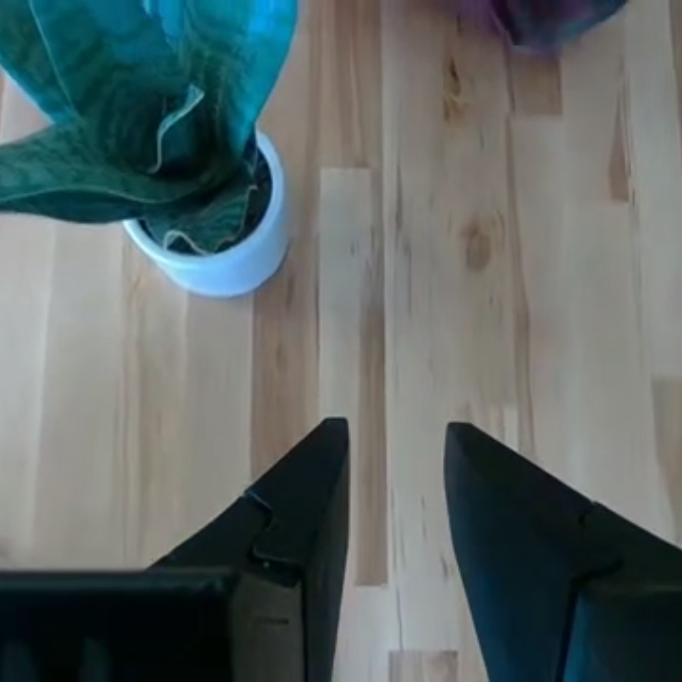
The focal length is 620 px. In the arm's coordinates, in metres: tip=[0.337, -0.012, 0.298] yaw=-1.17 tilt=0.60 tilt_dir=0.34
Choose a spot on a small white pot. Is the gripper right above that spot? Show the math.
Small white pot: pixel (222, 275)
Where the gripper would land: (353, 491)
Gap right in the image ≈ -0.083 m
Gap up in the image ≈ 0.127 m
Image right, in the arm's axes = (cos(yaw), sin(yaw)) = (cos(-1.17), sin(-1.17)) = (0.390, -0.921)
Image up, in the arm's axes = (-sin(yaw), cos(yaw)) = (0.921, 0.390)
Move = gap right × image right + gap up × image up = -0.083 × (0.390, -0.921) + 0.127 × (0.921, 0.390) = (0.085, 0.126) m
Target = tip + move = (0.337, -0.012) + (0.085, 0.126) = (0.422, 0.114) m
Distance to move = √(0.085² + 0.126²) = 0.152 m
Lined up (within 0.02 m)? 0.152 ≥ 0.02, so no
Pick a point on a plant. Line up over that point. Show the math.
Plant: pixel (146, 74)
Where the gripper would land: (353, 491)
Gap right in the image ≈ -0.095 m
Gap up in the image ≈ 0.170 m
Image right, in the arm's axes = (cos(yaw), sin(yaw)) = (cos(-1.17), sin(-1.17)) = (0.390, -0.921)
Image up, in the arm's axes = (-sin(yaw), cos(yaw)) = (0.921, 0.390)
Move = gap right × image right + gap up × image up = -0.095 × (0.390, -0.921) + 0.170 × (0.921, 0.390) = (0.120, 0.154) m
Target = tip + move = (0.337, -0.012) + (0.120, 0.154) = (0.457, 0.142) m
Distance to move = √(0.120² + 0.154²) = 0.195 m
Lined up before the move (within 0.02 m)? 0.195 ≥ 0.02, so no
